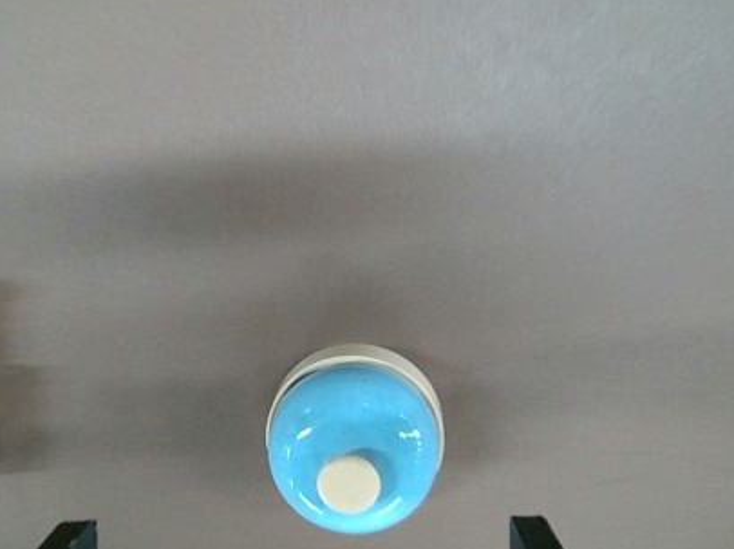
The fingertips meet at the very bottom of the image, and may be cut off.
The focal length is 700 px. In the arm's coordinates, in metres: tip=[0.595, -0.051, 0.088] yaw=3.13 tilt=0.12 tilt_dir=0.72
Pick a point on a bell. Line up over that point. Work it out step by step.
Bell: at (355, 445)
Going straight down, the gripper lands at: (330, 426)
Offset right in the image ≈ 0.008 m
Offset up in the image ≈ -0.005 m
Image right, in the arm's axes = (cos(yaw), sin(yaw)) = (cos(3.13), sin(3.13)) = (-1.000, 0.012)
Image up, in the arm's axes = (-sin(yaw), cos(yaw)) = (-0.012, -1.000)
Move = offset right * image right + offset up * image up = 0.008 * (-1.000, 0.012) + (-0.005) * (-0.012, -1.000) = (-0.008, 0.005) m
New position = tip + move = (0.595, -0.051) + (-0.008, 0.005) = (0.587, -0.046) m
Distance to move = sqrt((-0.008)^2 + 0.005^2) = 0.009 m
Lined up before moving (within 0.02 m)? 0.009 < 0.02, so yes
